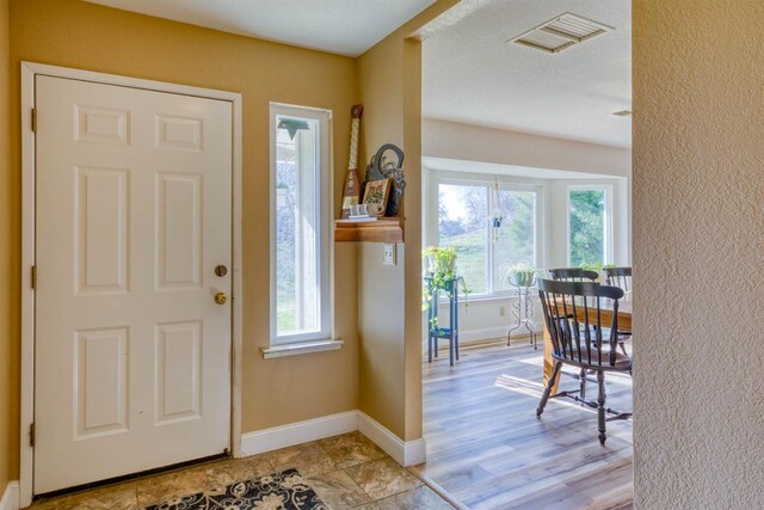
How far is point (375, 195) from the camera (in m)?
2.595
